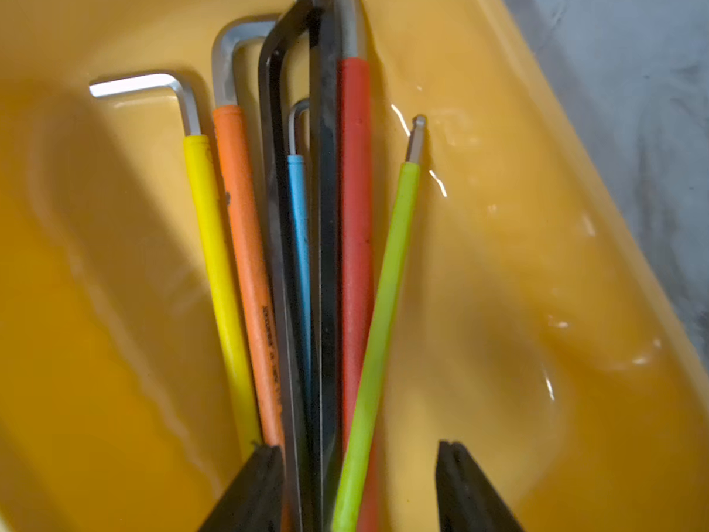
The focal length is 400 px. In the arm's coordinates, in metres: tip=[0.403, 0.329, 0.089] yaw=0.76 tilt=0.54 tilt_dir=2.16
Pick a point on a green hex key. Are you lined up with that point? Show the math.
Green hex key: pixel (380, 329)
Where the gripper would land: (351, 406)
Gap right in the image ≈ 0.009 m
Gap up in the image ≈ 0.024 m
Image right, in the arm's axes = (cos(yaw), sin(yaw)) = (cos(0.76), sin(0.76)) = (0.725, 0.689)
Image up, in the arm's axes = (-sin(yaw), cos(yaw)) = (-0.689, 0.725)
Move = gap right × image right + gap up × image up = 0.009 × (0.725, 0.689) + 0.024 × (-0.689, 0.725) = (-0.010, 0.024) m
Goal = tip + move = (0.403, 0.329) + (-0.010, 0.024) = (0.393, 0.353) m
Distance to move = √((-0.010)² + 0.024²) = 0.026 m
Lined up (within 0.02 m)? 0.026 ≥ 0.02, so no
